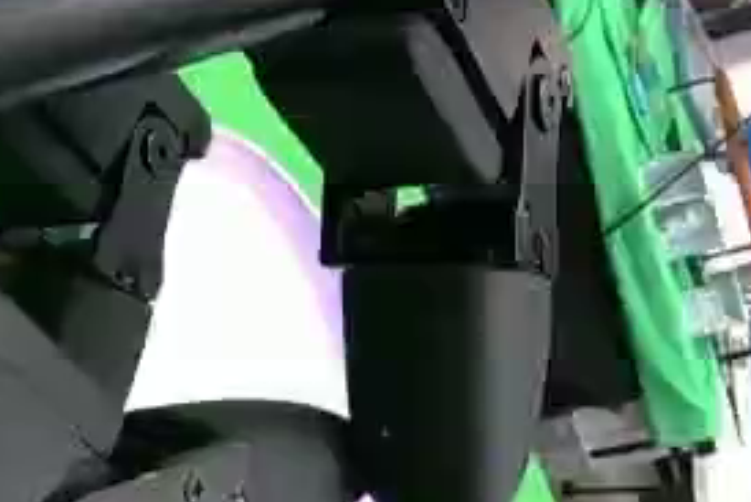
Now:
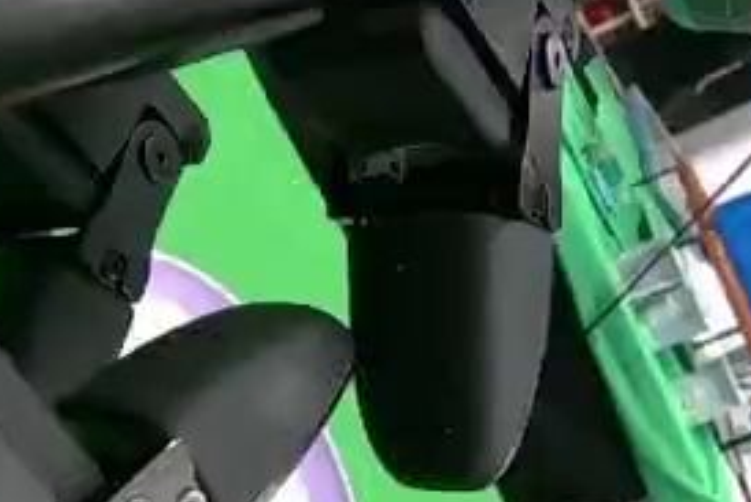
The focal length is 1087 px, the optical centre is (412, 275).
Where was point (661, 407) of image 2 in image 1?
[668, 315]
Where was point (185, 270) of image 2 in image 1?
[248, 148]
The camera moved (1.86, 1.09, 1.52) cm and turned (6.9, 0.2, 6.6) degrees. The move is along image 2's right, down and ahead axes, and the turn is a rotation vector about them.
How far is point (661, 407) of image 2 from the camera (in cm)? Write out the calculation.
Same point in image 1: (668, 315)
Lens distortion: small
Without the rotation = (668, 315) rotated by (-6.9, -0.2, -6.6) degrees = (677, 417)
Shift in x = 677 - 661 = 16 px
Pixels from centre = 677 - 412 = 265 px
Depth = (focal length * move right - pixels from centre * move ahead) / shift = (1087 * 1.86 - 265 * 1.52) / 16 = (2021.82 - 402.8) / 16 = 1619.02 / 16 = 101.2 cm
